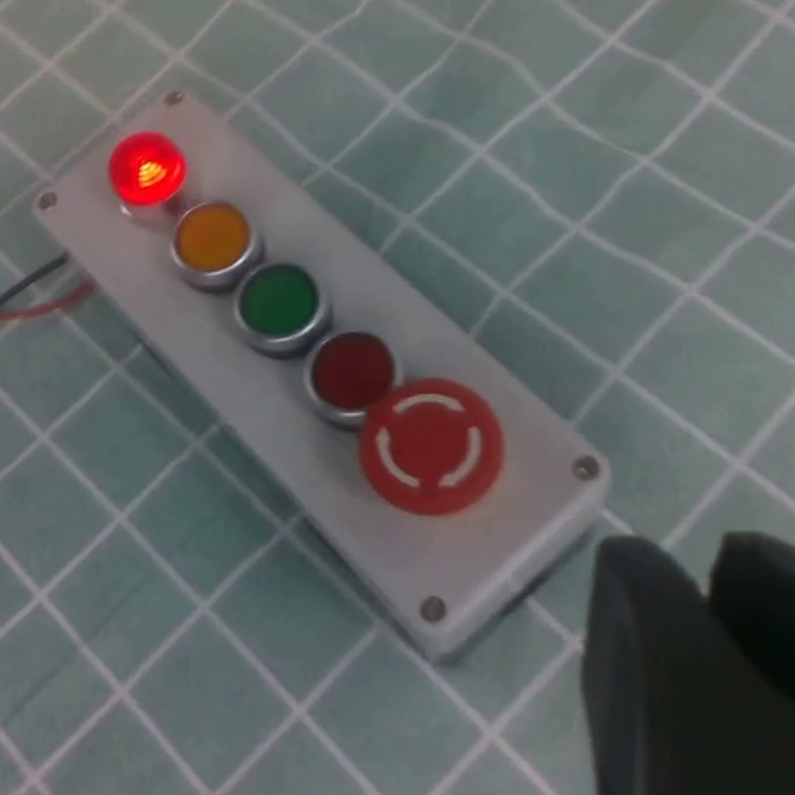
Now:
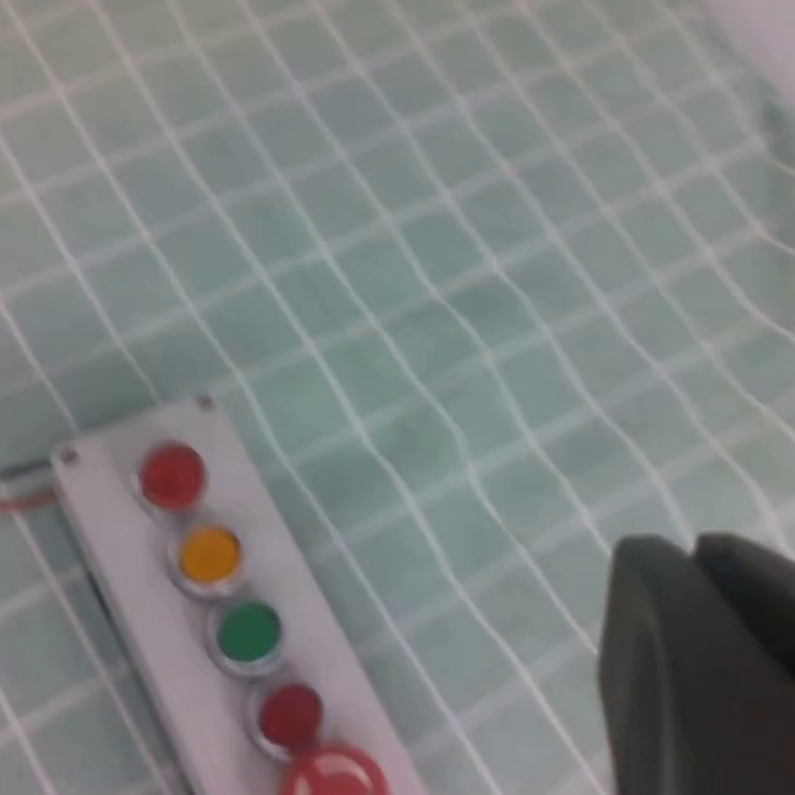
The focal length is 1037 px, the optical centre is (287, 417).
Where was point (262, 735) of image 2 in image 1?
[330, 406]
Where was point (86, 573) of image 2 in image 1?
[145, 347]
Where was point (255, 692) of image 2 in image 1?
[308, 362]
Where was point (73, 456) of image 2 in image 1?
[51, 200]
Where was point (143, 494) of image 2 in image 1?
[122, 202]
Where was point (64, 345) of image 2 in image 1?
[63, 139]
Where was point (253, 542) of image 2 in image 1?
[271, 218]
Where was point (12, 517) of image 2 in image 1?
[59, 317]
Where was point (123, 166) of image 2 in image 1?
out of view
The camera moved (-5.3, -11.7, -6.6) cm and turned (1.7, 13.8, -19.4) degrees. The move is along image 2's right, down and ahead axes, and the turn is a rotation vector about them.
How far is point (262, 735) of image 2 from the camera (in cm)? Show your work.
Same point in image 1: (330, 406)
Lens distortion: small
Without the rotation = (330, 406) rotated by (-1.7, -13.8, 19.4) degrees = (78, 409)
Shift in y = 409 - 735 = -326 px
Pixels from centre = 409 - 417 = -8 px
Depth = (focal length · move down - pixels from centre · move ahead) / shift = (1037 · (-11.7) - (-8) · (-6.6)) / (-326) = (-12132.9 - 52.8) / (-326) = -12185.7 / (-326) = 37.4 cm
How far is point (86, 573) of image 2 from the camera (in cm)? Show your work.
Same point in image 1: (145, 347)
Lens distortion: small
Without the rotation = (145, 347) rotated by (-1.7, -13.8, 19.4) degrees = (-89, 285)
Shift in y = 285 - 573 = -288 px
Pixels from centre = 285 - 417 = -132 px
Depth = (focal length · move down - pixels from centre · move ahead) / shift = (1037 · (-11.7) - (-132) · (-6.6)) / (-288) = (-12132.9 - 871.2) / (-288) = -13004.1 / (-288) = 45.2 cm
